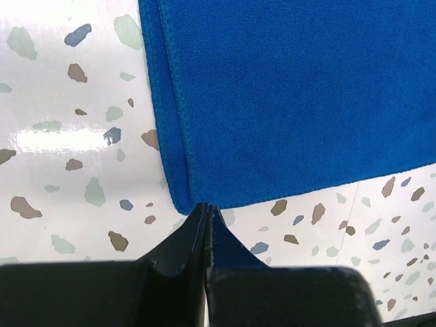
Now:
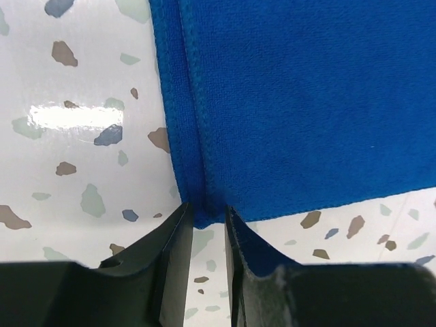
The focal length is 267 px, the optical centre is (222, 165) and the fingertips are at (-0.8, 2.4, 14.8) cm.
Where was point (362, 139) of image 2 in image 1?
[312, 136]
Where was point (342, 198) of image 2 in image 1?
[302, 187]
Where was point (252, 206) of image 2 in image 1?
[227, 194]
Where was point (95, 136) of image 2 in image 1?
[98, 137]
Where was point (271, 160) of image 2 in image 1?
[241, 154]
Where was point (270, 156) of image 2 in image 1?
[239, 151]
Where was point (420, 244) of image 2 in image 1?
[375, 229]
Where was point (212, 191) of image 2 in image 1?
[194, 181]
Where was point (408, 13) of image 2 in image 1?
[335, 41]
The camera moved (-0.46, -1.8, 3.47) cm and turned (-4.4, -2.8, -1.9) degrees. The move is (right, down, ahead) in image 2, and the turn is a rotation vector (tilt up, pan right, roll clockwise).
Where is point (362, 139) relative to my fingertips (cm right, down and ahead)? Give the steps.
Same point in image 1: (312, 136)
Lens distortion: small
With the camera's turn undone = (312, 136) rotated by (4.4, 2.8, 1.9) degrees = (329, 118)
Parallax in x = 329 - 362 = -33 px
Pixels from centre = 329 - 222 = 107 px
Depth = (focal length × move right - pixels from centre × move ahead) / parallax = (267 × (-0.46) - 107 × 3.47) / (-33) = (-122.82 - 371.29) / (-33) = -494.11 / (-33) = 15.0 cm
Right of the camera = (x - centre x) × depth / focal length = (362 - 222) × 15.0 / 267 = 7.9 cm
Down from the camera = (y - centre y) × depth / focal length = (139 - 165) × 15.0 / 267 = -1.5 cm
From the fingertips = (right, down, depth) - fingertips = (7.9, -1.5, 15.0) - (-0.8, 2.4, 14.8) = (8.7, -3.9, 0.2) cm
Would the fingertips close on that exact spot? no
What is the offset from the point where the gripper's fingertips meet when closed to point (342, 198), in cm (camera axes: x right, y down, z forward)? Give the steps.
Same point in image 1: (302, 187)
Lens distortion: small
With the camera's turn undone = (302, 187) rotated by (4.4, 2.8, 1.9) degrees = (316, 170)
Parallax in y = 170 - 198 = -28 px
Pixels from centre = 170 - 165 = 5 px
Depth = (focal length × move down - pixels from centre × move ahead) / parallax = (267 × (-1.8) - 5 × 3.47) / (-28) = (-480.6 - 17.35) / (-28) = -497.95 / (-28) = 17.8 cm
Right of the camera = (x - centre x) × depth / focal length = (342 - 222) × 17.8 / 267 = 8.0 cm
Down from the camera = (y - centre y) × depth / focal length = (198 - 165) × 17.8 / 267 = 2.2 cm
From the fingertips = (right, down, depth) - fingertips = (8.0, 2.2, 17.8) - (-0.8, 2.4, 14.8) = (8.8, -0.2, 3.0) cm
Would the fingertips close on that exact spot? no
